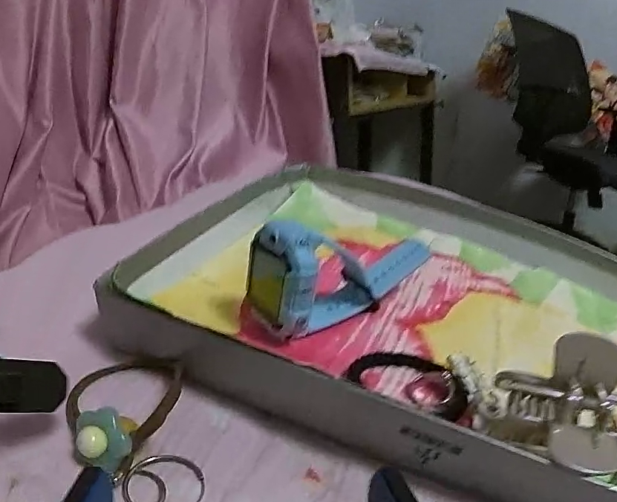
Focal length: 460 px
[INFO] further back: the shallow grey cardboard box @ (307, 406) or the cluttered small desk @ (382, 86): The cluttered small desk
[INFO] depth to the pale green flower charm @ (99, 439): 0.136 meters
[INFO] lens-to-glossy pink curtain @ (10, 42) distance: 0.456 meters
